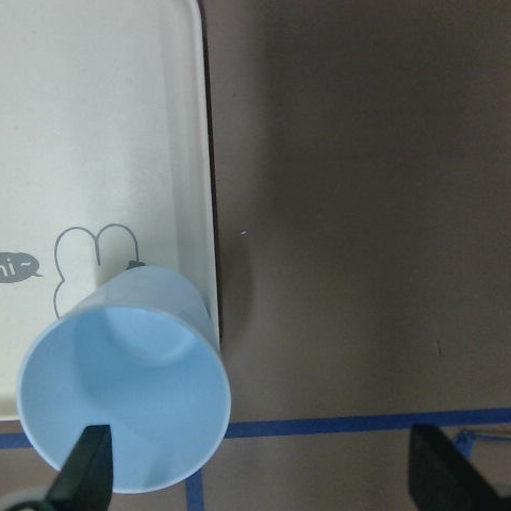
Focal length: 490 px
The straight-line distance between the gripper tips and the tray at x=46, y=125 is 0.17 m.
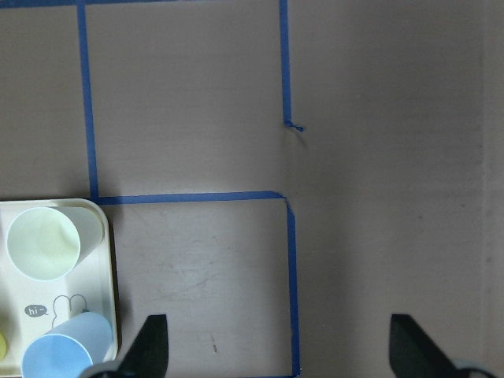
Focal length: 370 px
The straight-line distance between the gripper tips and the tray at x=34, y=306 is 0.43 m.
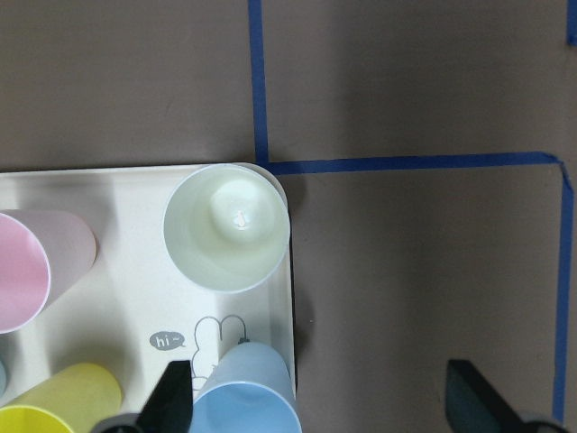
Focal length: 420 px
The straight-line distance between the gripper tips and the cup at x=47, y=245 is 0.17 m.
